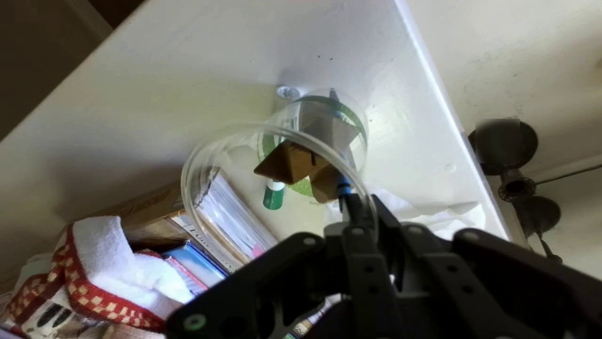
distance from camera to point column 425, row 30: 42.3 cm
depth offset point column 58, row 172 relative to point column 504, row 322: 28.7 cm
distance from camera to point column 447, row 196: 29.8 cm
point column 86, row 154 to point column 152, row 94 depth separation: 6.0 cm
point column 569, row 256 depth from viewpoint: 62.5 cm
